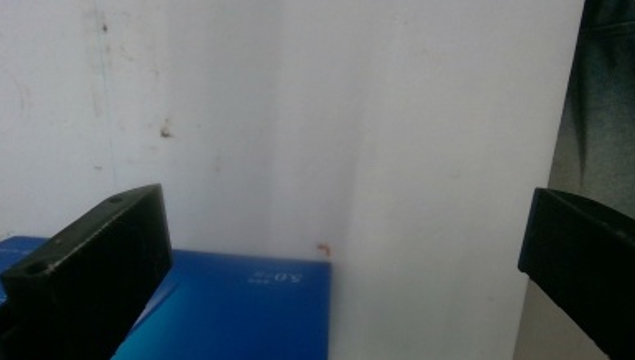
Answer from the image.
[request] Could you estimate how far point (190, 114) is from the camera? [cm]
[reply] 23.9cm
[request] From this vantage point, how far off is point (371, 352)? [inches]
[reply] 10.8in
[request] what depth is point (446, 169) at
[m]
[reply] 0.239m
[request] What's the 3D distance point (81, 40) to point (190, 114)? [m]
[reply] 0.085m
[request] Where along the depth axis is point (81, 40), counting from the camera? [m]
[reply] 0.232m
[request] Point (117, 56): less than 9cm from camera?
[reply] No
